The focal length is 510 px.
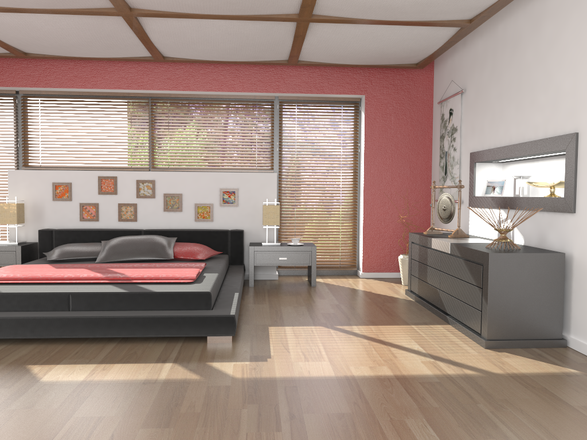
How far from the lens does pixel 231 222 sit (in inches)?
223

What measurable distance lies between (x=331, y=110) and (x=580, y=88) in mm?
3106

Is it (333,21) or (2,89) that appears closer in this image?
(333,21)

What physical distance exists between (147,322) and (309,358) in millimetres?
1058

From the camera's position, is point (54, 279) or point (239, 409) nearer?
point (239, 409)

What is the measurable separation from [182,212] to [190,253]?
86cm

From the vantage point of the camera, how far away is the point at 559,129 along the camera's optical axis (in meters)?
3.41

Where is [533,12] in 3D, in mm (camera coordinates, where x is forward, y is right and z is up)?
(3730, 1765, 1521)

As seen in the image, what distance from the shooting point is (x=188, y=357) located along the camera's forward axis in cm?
299

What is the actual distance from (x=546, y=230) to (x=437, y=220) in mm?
2165

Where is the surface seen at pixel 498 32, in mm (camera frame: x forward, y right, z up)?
(4282, 1726, 1577)

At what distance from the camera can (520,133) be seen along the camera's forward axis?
3921 mm

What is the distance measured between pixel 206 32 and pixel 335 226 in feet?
8.80

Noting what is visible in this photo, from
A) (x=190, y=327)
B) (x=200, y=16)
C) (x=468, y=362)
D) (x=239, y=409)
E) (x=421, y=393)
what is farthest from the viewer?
(x=200, y=16)

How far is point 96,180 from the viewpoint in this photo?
5542 millimetres

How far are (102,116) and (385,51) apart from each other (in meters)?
3.22

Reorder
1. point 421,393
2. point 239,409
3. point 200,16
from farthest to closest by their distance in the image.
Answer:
point 200,16 → point 421,393 → point 239,409

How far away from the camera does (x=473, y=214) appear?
475cm

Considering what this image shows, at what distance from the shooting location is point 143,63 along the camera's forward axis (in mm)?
5609

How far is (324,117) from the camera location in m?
5.97

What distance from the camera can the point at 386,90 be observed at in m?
5.81

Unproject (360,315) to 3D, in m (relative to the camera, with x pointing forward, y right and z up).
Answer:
(4.07, 0.53, -0.76)

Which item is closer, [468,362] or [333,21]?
[468,362]
